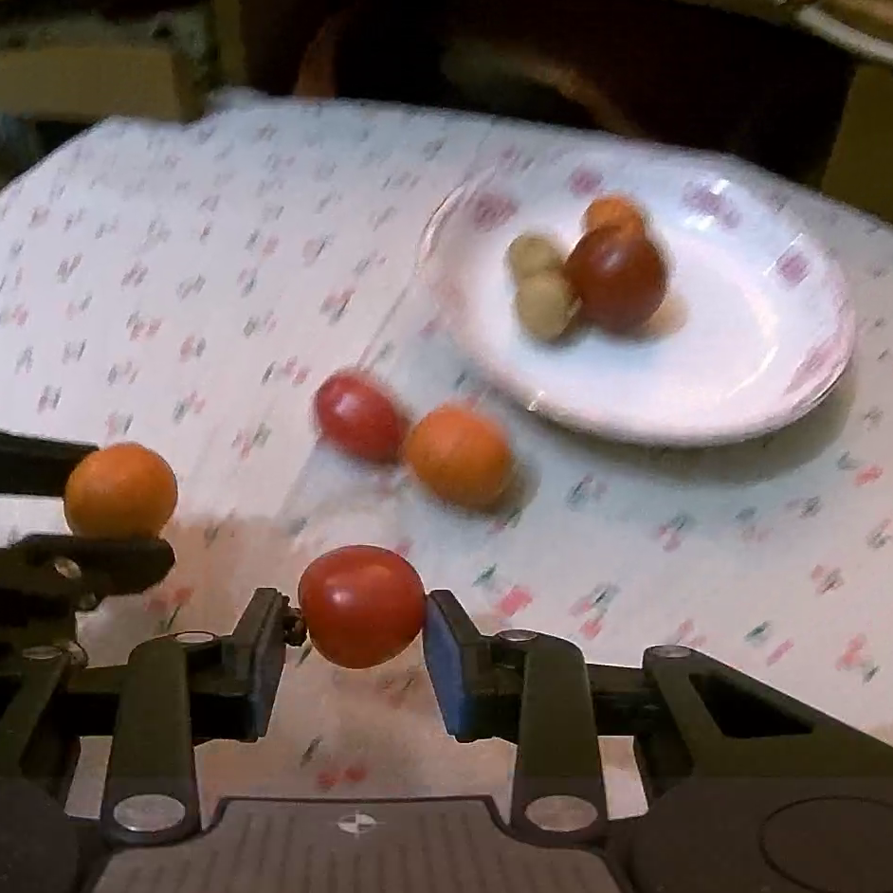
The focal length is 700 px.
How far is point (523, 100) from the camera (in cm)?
45.5
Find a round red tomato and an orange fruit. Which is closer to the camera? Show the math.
Round red tomato: at (357, 596), depth ≈ 13.5 cm
Orange fruit: at (120, 489), depth ≈ 17.2 cm
Compare the depths: 13.5 < 17.2
Answer: round red tomato
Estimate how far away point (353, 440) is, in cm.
24.0
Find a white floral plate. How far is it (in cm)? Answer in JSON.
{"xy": [747, 344], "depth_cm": 25.9}
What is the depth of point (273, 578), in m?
0.23
